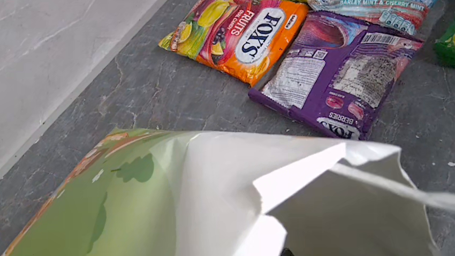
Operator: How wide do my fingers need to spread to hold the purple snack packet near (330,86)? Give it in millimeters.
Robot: 118 millimeters
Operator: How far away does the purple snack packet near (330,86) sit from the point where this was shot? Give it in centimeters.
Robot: 38 centimeters
